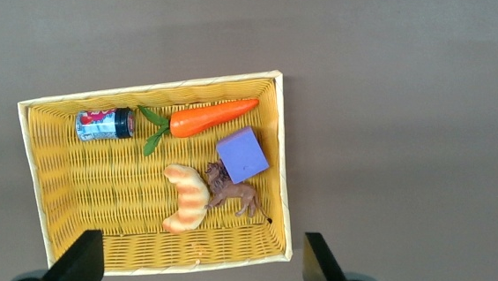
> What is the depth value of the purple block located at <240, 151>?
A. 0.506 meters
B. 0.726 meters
A. 0.506 meters
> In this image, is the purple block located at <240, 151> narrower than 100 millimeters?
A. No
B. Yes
B. Yes
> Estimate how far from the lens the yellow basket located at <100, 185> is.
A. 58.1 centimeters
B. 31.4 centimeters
A. 58.1 centimeters
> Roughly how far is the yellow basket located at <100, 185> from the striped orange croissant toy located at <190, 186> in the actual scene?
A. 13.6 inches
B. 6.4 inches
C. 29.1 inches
B. 6.4 inches
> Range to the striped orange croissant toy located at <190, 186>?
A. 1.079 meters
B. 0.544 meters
B. 0.544 meters
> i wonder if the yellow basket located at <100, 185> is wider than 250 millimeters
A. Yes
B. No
A. Yes
